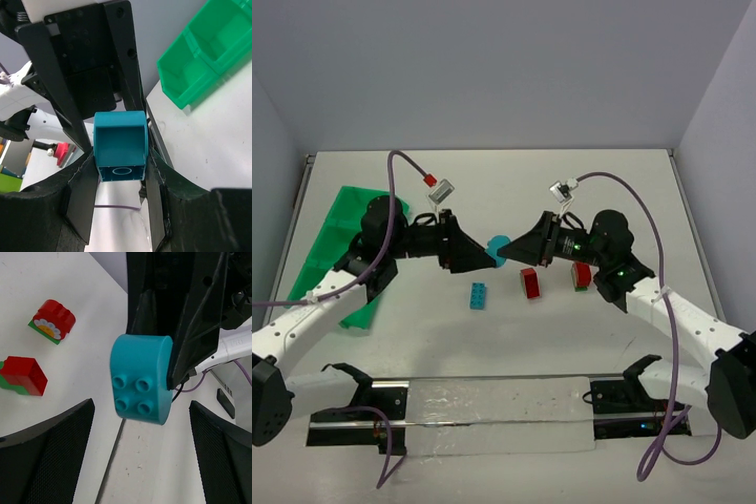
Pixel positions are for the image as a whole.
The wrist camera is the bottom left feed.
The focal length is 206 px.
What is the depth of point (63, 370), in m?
0.41
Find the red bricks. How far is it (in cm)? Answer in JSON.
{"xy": [20, 375], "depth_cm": 28.2}
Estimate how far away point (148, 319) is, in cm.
17.4
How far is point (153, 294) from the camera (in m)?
0.18
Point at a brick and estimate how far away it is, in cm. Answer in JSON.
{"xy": [140, 379], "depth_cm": 11.7}
